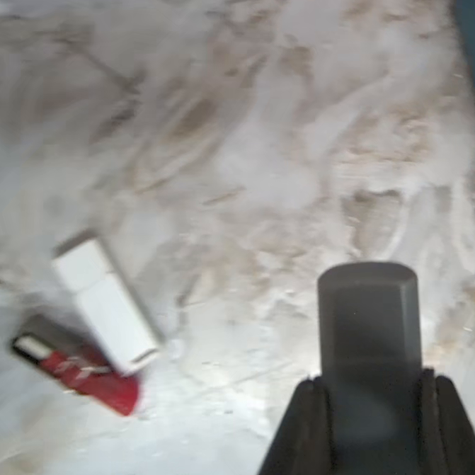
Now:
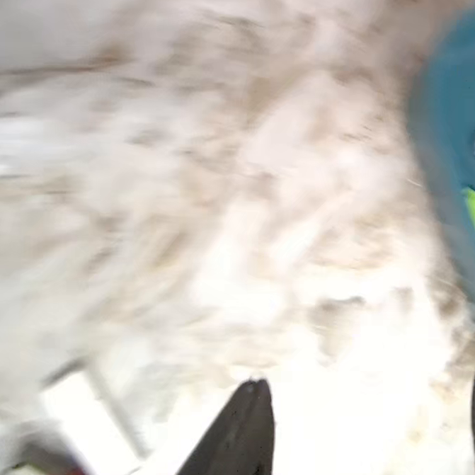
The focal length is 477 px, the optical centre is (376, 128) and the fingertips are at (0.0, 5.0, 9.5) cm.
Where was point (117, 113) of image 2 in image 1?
out of view
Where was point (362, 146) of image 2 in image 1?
[404, 28]
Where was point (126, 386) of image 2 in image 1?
[142, 264]
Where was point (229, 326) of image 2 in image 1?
[257, 209]
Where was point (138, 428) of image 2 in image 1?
[155, 310]
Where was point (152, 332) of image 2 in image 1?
[172, 207]
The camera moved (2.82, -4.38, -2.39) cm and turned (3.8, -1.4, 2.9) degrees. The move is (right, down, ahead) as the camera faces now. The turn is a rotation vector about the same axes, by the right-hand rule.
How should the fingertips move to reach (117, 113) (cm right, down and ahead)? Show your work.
Match in image 1: out of view, so can't triangulate
Depth by eye ~ 24.5 cm
Right of the camera = (x - centre x) * depth / focal length = (117 - 376) * 24.5 / 477 = -13.3 cm
Down from the camera = (y - centre y) * depth / focal length = (113 - 128) * 24.5 / 477 = -0.8 cm
From the fingertips = (right, down, depth) - fingertips = (-13.3, -0.8, 24.5) - (0.0, 5.0, 9.5) = (-13.3, -5.8, 15.0) cm
Between the fingers? no
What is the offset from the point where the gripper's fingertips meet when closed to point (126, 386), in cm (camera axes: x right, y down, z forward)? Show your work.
Match in image 1: (142, 264)
Lens distortion: small, but non-square pixels can throw off triangulation
Depth by eye ~ 23.4 cm
Right of the camera ~ -12.3 cm
Down from the camera ~ 11.8 cm
From the fingertips = (right, down, depth) - fingertips = (-12.3, 11.8, 23.4) - (0.0, 5.0, 9.5) = (-12.3, 6.8, 13.9) cm
Between the fingers? no
